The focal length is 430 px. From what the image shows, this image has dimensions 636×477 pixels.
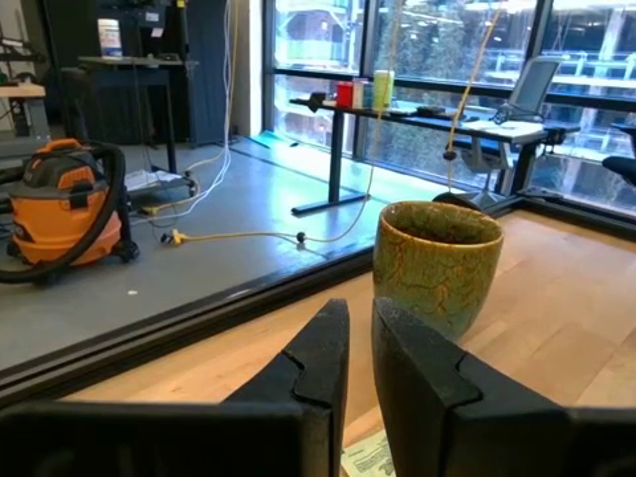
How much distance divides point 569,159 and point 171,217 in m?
3.007

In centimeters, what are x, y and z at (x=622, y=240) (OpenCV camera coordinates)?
(46.7, 0.3, 66.0)

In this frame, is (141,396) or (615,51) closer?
(141,396)

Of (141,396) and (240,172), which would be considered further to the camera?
(240,172)

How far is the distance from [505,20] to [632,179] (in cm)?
153.2

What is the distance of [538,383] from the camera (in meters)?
0.349

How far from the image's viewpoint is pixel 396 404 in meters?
0.083

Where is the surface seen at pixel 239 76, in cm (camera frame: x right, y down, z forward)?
(-95.1, -195.3, 515.1)

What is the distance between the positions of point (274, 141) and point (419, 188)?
2.439m

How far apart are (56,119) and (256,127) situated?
2.490m

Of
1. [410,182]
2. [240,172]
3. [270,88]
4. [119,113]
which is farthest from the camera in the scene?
[270,88]

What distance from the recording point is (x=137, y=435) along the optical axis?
0.035 metres

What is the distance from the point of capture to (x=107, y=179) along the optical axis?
2.322 meters

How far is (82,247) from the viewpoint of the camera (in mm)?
2136

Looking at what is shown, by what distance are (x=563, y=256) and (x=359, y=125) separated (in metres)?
3.934

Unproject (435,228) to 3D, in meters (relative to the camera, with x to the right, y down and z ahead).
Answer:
(0.106, -0.009, 0.392)

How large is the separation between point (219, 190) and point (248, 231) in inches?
38.32

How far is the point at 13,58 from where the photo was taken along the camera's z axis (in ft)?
9.073

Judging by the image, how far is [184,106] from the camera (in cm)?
458.7

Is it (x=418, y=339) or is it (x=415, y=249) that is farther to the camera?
(x=415, y=249)

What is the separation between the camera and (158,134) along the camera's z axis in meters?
3.727

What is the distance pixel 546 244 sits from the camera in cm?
63.3

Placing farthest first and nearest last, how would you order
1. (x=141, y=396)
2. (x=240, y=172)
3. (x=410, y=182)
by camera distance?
(x=240, y=172), (x=410, y=182), (x=141, y=396)
